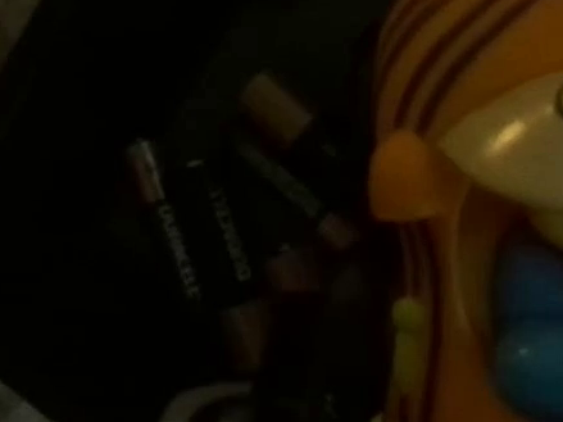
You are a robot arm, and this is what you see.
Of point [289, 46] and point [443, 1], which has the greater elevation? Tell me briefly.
The one that's higher is point [443, 1].
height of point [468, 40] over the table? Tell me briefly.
Relative to the table, the height of point [468, 40] is 0.062 m.
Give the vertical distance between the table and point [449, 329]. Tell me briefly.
Point [449, 329] is 0.063 m above the table.
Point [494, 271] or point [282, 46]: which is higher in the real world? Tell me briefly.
The one that's higher is point [494, 271].
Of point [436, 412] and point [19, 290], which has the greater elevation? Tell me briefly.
Of point [436, 412] and point [19, 290], point [436, 412] is higher.
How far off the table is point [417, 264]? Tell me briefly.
Point [417, 264] is 0.059 m above the table.
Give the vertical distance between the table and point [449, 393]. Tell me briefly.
Measured up from the table, point [449, 393] is at 0.066 m.
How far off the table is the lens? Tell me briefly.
The camera is 0.212 m above the table.
